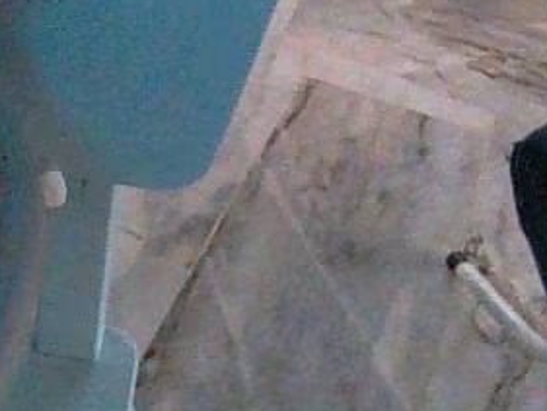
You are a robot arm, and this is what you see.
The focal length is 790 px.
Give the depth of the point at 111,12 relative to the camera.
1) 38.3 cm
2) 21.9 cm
1)
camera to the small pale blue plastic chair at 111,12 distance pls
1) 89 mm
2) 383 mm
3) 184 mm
2)
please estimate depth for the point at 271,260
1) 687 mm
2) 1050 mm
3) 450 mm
2)
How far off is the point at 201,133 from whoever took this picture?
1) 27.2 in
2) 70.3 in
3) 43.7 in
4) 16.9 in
4)
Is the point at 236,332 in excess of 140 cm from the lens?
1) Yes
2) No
2)
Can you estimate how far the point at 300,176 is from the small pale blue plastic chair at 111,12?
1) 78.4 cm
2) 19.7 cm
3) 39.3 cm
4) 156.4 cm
1)
